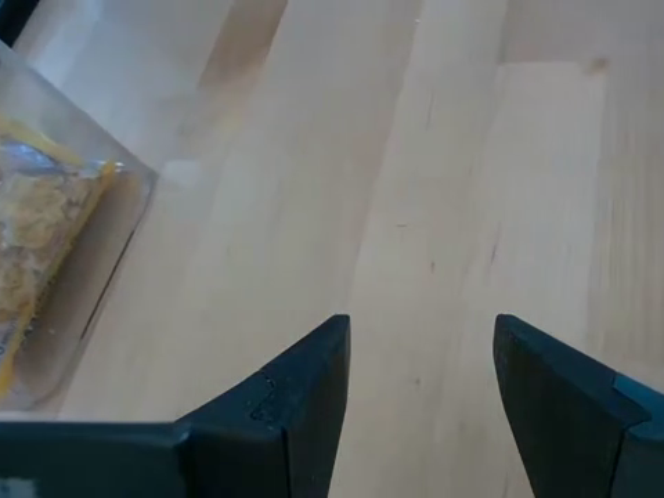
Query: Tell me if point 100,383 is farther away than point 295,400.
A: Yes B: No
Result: A
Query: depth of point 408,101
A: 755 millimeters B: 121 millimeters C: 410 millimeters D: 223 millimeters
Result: D
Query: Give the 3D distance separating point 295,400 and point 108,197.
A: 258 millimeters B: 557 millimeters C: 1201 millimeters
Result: A
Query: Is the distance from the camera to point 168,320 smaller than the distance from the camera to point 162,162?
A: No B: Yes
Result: B
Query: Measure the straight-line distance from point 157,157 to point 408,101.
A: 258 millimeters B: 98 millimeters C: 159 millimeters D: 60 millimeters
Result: C
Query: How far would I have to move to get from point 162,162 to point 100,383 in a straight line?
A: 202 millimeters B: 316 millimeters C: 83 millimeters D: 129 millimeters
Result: D
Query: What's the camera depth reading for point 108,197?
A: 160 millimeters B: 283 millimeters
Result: B
